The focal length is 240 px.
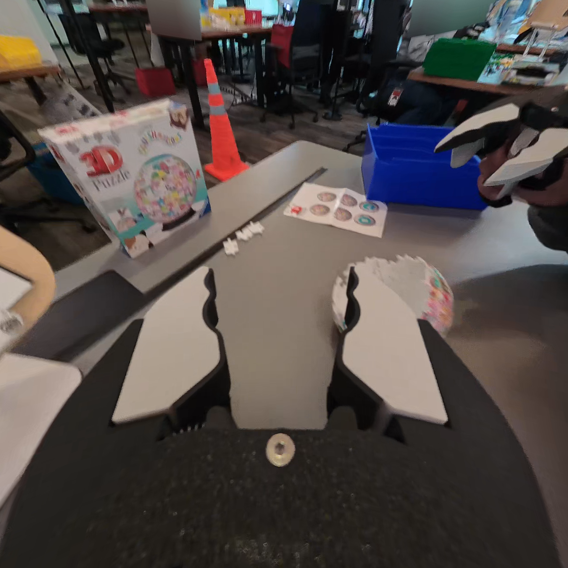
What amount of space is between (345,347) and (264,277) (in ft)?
1.084

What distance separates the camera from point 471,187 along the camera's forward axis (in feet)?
1.627

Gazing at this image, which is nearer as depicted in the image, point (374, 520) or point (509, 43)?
point (374, 520)

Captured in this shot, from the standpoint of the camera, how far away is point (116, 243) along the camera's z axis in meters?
0.413

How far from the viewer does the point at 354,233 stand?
0.482 metres

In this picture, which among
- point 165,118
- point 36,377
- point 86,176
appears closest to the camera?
point 36,377

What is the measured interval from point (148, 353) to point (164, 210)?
0.427 meters

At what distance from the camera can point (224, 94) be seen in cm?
353.0

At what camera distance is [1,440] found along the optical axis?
0.809ft

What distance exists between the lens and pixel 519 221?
0.517 m

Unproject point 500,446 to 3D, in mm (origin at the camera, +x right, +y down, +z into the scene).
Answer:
(48, 36, 53)

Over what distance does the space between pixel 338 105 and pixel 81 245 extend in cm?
346.3

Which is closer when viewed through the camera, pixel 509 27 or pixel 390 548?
pixel 390 548

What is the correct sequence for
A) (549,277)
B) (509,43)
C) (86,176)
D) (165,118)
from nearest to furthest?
(86,176) < (165,118) < (549,277) < (509,43)

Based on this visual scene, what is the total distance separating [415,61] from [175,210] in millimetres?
2136

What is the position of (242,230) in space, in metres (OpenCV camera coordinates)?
(-0.084, -0.108, 0.481)

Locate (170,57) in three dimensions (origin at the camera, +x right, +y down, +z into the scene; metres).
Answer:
(-1.740, -3.483, 3.665)

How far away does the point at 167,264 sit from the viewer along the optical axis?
417mm

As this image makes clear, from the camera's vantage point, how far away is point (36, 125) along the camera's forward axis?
2590 mm

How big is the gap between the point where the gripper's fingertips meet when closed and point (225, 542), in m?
0.117

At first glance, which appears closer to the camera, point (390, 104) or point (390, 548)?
point (390, 548)

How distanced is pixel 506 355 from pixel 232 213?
0.520m

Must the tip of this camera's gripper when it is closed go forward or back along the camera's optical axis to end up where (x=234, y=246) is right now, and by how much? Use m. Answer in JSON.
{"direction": "forward", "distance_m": 0.304}

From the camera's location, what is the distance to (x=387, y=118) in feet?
6.432

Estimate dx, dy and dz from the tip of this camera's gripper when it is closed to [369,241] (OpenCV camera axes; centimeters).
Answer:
(16.8, -7.4, 32.5)

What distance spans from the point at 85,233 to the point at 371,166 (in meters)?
1.727

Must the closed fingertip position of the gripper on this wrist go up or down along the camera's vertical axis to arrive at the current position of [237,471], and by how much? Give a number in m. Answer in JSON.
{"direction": "down", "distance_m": 0.046}
